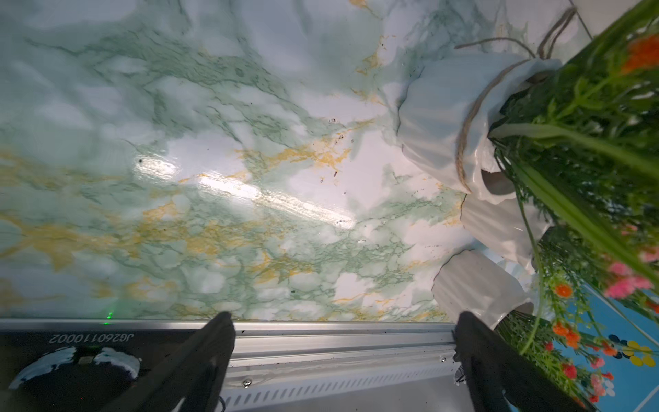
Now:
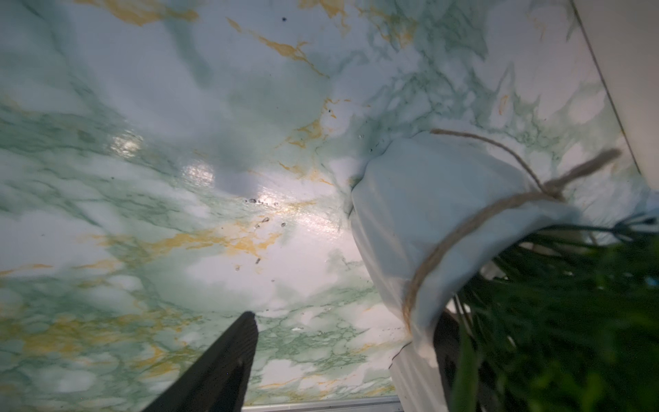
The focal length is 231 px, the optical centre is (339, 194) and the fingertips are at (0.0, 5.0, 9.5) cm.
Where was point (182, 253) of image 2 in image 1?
[287, 166]
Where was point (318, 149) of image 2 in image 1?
[375, 76]
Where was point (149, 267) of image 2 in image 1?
[266, 177]
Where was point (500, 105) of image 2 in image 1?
[498, 32]
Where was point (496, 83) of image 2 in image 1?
[493, 15]
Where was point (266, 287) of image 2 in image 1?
[340, 198]
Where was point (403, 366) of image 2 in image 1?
[445, 281]
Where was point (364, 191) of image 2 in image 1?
[408, 107]
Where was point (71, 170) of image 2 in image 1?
[229, 97]
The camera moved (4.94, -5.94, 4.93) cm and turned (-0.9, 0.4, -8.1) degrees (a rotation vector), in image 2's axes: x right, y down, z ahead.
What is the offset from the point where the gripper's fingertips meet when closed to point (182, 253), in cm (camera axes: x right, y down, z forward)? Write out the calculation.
In image 1: (287, 166)
Lens distortion: small
With the camera's turn undone = (287, 166) rotated by (0.9, -0.4, 8.1) degrees = (290, 155)
Parallax in x = 290 - 182 = 108 px
Pixels from centre = 290 - 339 = -49 px
Depth = (focal length * move right - pixels from centre * move ahead) / parallax = (231 * 4.94 - (-49) * 4.93) / 108 = (1141.14 - (-241.57)) / 108 = 1382.71 / 108 = 12.8 cm
Right of the camera ≈ -8.8 cm
Down from the camera ≈ 3.1 cm
From the fingertips = (right, down, depth) - fingertips = (-8.8, 3.1, 12.8) - (0.0, 5.0, 9.5) = (-8.8, -1.9, 3.3) cm
Between the fingers? no
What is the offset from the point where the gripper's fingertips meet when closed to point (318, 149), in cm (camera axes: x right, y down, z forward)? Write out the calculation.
In image 1: (375, 76)
Lens distortion: small
With the camera's turn undone = (375, 76) rotated by (0.9, -0.4, 8.1) degrees = (390, 78)
Parallax in x = 390 - 318 = 72 px
Pixels from centre = 390 - 339 = 51 px
Depth = (focal length * move right - pixels from centre * move ahead) / parallax = (231 * 4.94 - 51 * 4.93) / 72 = (1141.14 - 251.43) / 72 = 889.71 / 72 = 12.4 cm
Right of the camera ≈ -1.2 cm
Down from the camera ≈ -2.2 cm
From the fingertips = (right, down, depth) - fingertips = (-1.2, -2.2, 12.4) - (0.0, 5.0, 9.5) = (-1.2, -7.2, 2.9) cm
Between the fingers? no
